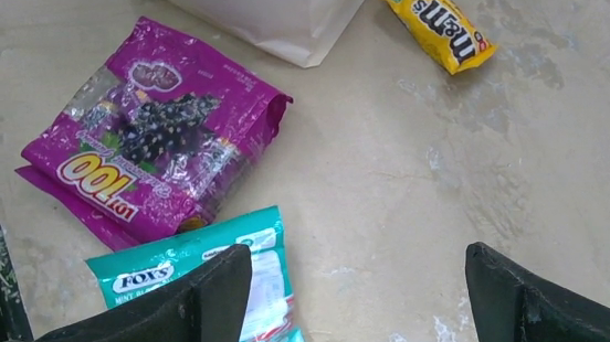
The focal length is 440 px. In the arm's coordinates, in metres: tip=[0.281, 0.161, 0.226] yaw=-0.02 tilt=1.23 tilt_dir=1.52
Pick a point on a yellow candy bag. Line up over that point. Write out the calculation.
Yellow candy bag: pixel (439, 25)
Spot straight below the gripper: (337, 313)
Offset right in the picture ≈ 0.092 m
Offset up in the picture ≈ 0.266 m
Picture right, in the arm's axes = (cos(yaw), sin(yaw)) = (cos(-0.02), sin(-0.02)) = (1.000, -0.020)
Picture up, in the arm's axes = (-sin(yaw), cos(yaw)) = (0.020, 1.000)
Move = offset right * picture right + offset up * picture up = 0.092 * (1.000, -0.020) + 0.266 * (0.020, 1.000) = (0.097, 0.264) m
Target = tip + move = (0.281, 0.161) + (0.097, 0.264) = (0.378, 0.425) m
Distance to move = sqrt(0.097^2 + 0.264^2) = 0.281 m
Lined up to begin with (within 0.02 m)? 0.281 >= 0.02, so no
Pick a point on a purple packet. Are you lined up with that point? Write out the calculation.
Purple packet: pixel (155, 145)
Spot straight below the gripper: (337, 313)
Offset right in the picture ≈ -0.140 m
Offset up in the picture ≈ 0.116 m
Picture right, in the arm's axes = (cos(yaw), sin(yaw)) = (cos(-0.02), sin(-0.02)) = (1.000, -0.020)
Picture up, in the arm's axes = (-sin(yaw), cos(yaw)) = (0.020, 1.000)
Move = offset right * picture right + offset up * picture up = -0.140 * (1.000, -0.020) + 0.116 * (0.020, 1.000) = (-0.138, 0.119) m
Target = tip + move = (0.281, 0.161) + (-0.138, 0.119) = (0.143, 0.280) m
Distance to move = sqrt((-0.138)^2 + 0.119^2) = 0.182 m
Lined up (within 0.02 m)? 0.182 >= 0.02, so no
